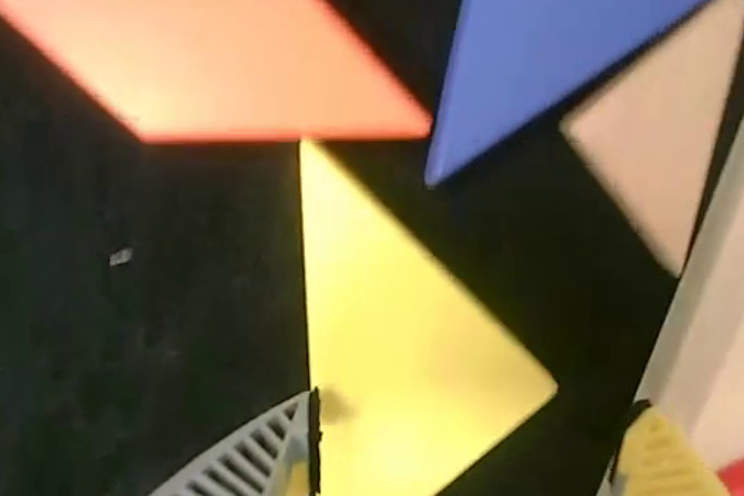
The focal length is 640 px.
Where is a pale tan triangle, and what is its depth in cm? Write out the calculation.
Pixel: (661, 140)
Edge pixels: (591, 96), (717, 129)
Apparent span = √((717 - 591)² + (129 - 96)²) = 130 px
True span ≈ 2.2 cm
Depth = focal length · true span / apparent span = 640 · 2.2 / 130 = 10.8 cm
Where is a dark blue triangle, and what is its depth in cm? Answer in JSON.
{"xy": [564, 43], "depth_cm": 10.0}
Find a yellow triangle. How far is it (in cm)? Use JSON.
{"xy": [394, 393], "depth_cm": 12.4}
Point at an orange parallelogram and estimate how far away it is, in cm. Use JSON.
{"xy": [198, 54], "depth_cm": 10.4}
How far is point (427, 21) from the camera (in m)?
0.105
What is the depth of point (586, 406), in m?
0.133
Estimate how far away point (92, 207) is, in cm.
11.8
